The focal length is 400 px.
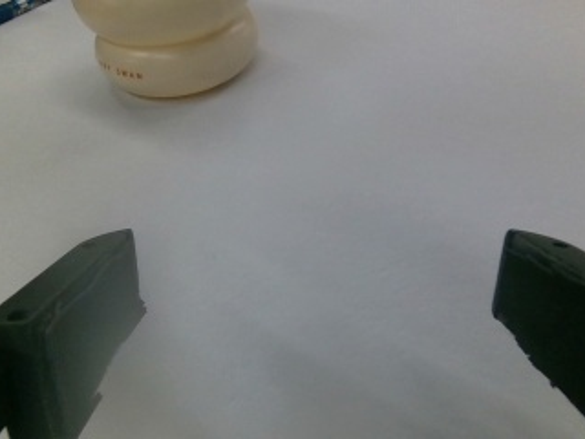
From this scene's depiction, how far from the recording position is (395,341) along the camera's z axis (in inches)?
5.16

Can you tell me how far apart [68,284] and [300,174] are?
0.132 m

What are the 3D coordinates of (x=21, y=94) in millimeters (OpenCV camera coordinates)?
(-180, -83, 255)

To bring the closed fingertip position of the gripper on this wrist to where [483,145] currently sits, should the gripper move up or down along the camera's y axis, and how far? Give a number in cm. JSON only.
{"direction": "up", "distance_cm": 4.2}

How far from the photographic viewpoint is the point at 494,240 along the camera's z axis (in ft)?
0.513

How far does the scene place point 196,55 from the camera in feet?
0.711

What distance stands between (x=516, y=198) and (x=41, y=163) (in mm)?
230

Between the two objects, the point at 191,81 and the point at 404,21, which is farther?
the point at 404,21

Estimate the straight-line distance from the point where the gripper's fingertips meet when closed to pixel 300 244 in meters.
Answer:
0.047

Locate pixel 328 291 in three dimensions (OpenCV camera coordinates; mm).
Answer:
(13, 26, 145)

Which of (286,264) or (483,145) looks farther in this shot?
(483,145)

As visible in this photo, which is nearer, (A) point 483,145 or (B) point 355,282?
(B) point 355,282

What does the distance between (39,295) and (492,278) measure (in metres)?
0.140

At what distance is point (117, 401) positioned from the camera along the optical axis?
0.400 feet

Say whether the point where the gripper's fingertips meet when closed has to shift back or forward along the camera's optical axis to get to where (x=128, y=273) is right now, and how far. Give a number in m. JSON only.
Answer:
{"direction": "back", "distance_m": 0.030}

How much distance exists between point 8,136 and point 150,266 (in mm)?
143

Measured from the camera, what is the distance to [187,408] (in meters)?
0.120

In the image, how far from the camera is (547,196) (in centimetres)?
17.0

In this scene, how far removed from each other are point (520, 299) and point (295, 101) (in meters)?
0.173

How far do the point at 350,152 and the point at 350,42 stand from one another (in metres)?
0.118

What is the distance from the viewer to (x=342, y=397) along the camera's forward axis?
0.393 feet

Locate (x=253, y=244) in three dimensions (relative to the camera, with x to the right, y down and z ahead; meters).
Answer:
(-0.016, 0.010, 0.161)

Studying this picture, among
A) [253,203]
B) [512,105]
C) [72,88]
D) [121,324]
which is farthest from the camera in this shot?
[72,88]

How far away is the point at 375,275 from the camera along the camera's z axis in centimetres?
14.8

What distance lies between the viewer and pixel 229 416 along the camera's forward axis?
0.387ft

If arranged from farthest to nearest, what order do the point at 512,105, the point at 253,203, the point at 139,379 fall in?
1. the point at 512,105
2. the point at 253,203
3. the point at 139,379

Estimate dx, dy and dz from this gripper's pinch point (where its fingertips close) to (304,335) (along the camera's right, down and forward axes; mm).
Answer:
(-1, 33, 21)
